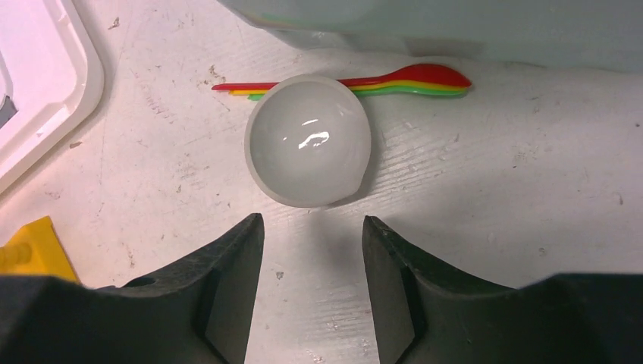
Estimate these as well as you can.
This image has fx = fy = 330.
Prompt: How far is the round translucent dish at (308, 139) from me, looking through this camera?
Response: 17.8 cm

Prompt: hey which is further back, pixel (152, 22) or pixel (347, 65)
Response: Pixel (152, 22)

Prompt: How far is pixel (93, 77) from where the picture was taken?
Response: 22.9 cm

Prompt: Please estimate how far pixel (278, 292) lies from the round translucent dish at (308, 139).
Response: 8.8 cm

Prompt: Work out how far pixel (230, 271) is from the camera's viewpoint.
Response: 8.9 cm

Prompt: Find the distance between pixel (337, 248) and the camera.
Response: 17.8 cm

